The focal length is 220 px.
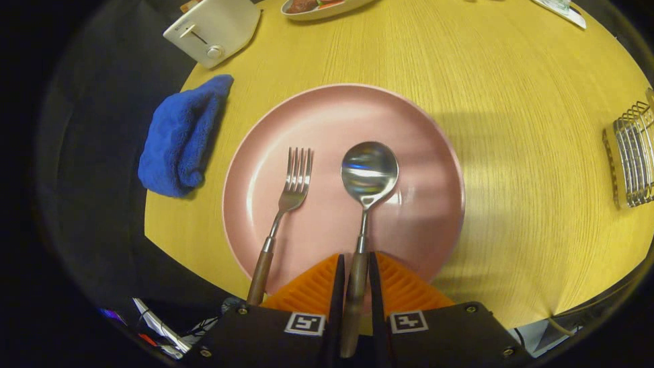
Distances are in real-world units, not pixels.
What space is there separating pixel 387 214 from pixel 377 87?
11.4 centimetres

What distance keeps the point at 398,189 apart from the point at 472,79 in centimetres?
14.6

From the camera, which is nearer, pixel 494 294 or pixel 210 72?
pixel 494 294

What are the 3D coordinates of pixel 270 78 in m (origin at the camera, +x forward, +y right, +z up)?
(0.255, -0.083, 0.160)

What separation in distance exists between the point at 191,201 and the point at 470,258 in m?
0.333

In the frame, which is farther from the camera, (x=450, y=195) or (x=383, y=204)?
(x=383, y=204)

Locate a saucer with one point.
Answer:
(574, 16)

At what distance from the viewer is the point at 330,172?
18.3 centimetres

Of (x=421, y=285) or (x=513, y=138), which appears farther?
(x=513, y=138)

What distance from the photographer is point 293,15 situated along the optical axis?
0.245 m

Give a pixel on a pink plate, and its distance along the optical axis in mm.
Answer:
(421, 175), 147 mm

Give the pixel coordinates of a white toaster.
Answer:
[214, 25]

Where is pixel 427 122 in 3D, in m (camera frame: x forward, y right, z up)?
(0.134, 0.070, 0.049)

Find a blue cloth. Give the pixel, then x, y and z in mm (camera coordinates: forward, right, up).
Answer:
(182, 134), at (218, -184, 63)

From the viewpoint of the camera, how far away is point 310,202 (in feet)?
0.606

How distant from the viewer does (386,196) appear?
0.516 ft

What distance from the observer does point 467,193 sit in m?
0.140

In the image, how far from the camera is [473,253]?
0.418ft

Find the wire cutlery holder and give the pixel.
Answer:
(641, 155)

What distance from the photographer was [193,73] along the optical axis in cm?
38.0

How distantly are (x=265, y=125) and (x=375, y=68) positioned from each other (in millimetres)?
133

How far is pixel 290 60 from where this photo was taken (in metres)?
0.249

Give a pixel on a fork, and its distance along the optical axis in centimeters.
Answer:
(290, 195), 18.9 centimeters
